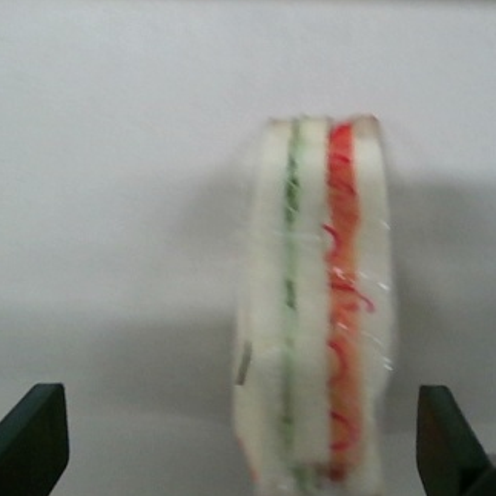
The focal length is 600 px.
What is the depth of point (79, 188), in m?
0.262
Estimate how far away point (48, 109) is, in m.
0.254
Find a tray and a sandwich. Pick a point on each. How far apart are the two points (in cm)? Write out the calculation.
Tray: at (28, 180), depth ≈ 26.1 cm
Sandwich: at (315, 318), depth ≈ 20.3 cm
Offset across the image ≈ 13.3 cm
Depth offset = 26.1 − 20.3 = 5.8 cm
Straight-line distance = √(offset across the image² + depth offset²) = √(13.3² + 5.8²) = 14.5 cm
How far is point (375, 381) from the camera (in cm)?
20.8
